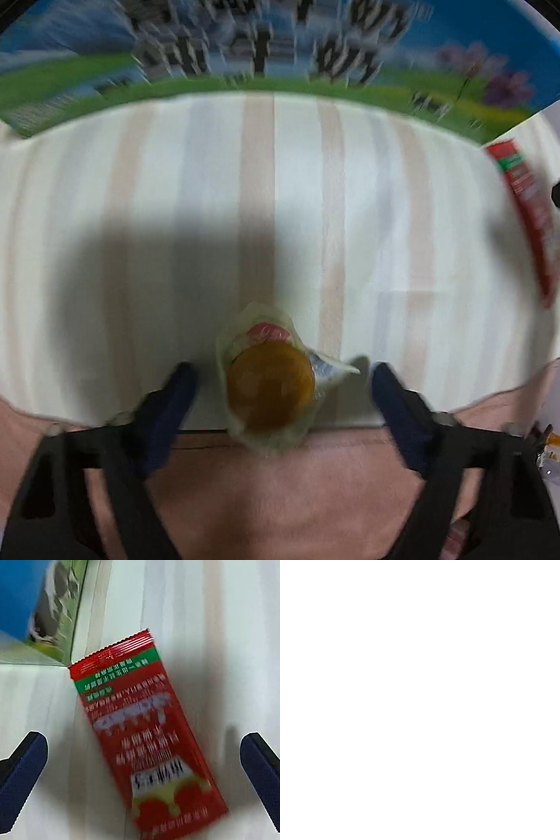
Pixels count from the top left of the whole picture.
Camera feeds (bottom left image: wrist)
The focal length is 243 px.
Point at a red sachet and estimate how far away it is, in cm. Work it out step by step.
Pixel: (149, 744)
Opposite edges: (104, 760), (187, 723)
Span in the image = sqrt((187 - 104)^2 + (760 - 723)^2) = 91 px
Real span ≈ 5.8 cm
Distance from the camera = focal length * real span / span in the image = 243 * 5.8 / 91 = 15.5 cm
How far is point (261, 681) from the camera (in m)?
0.15
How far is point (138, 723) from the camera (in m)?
0.15
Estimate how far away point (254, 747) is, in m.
0.09
